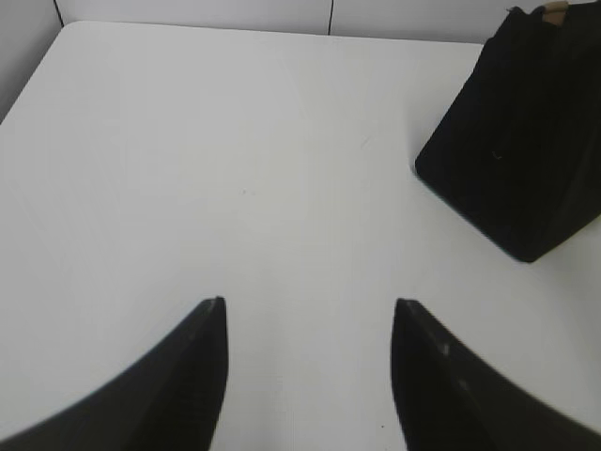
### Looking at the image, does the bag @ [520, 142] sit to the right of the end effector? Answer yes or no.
yes

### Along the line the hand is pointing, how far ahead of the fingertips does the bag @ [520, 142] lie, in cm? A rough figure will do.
~30 centimeters

